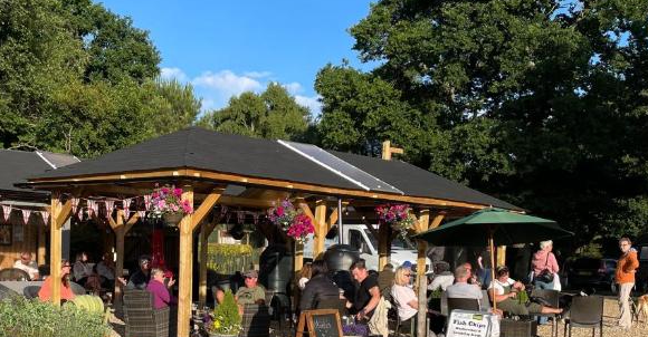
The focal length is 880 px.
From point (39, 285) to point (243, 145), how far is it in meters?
4.00

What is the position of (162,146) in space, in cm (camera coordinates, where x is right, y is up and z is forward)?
(-229, 31, 1239)

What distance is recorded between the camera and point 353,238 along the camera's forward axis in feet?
74.1

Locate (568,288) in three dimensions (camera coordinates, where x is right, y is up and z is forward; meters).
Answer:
(7.68, -3.82, 28.91)

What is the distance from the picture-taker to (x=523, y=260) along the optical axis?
2906cm

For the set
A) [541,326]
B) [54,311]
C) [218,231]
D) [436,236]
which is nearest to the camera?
[54,311]

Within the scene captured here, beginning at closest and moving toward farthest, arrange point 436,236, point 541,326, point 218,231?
1. point 436,236
2. point 541,326
3. point 218,231

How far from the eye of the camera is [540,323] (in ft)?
48.5

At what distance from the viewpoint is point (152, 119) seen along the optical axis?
37.9 m

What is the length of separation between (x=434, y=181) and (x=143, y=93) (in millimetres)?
18929

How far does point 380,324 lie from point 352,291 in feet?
3.95

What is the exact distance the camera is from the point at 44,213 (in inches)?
715

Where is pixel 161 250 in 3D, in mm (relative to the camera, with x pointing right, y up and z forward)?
(-3263, -1652, 17511)

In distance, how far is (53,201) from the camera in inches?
535

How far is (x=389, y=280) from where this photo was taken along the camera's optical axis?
46.0 feet

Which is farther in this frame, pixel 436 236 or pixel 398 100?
pixel 398 100

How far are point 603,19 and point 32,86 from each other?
18822 millimetres

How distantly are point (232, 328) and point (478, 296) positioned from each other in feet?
9.53

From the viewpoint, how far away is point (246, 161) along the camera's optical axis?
12495 mm

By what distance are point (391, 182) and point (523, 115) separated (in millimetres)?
15377

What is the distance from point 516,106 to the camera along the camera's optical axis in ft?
98.9

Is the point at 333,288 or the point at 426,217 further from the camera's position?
the point at 426,217

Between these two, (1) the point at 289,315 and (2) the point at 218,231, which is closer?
(1) the point at 289,315
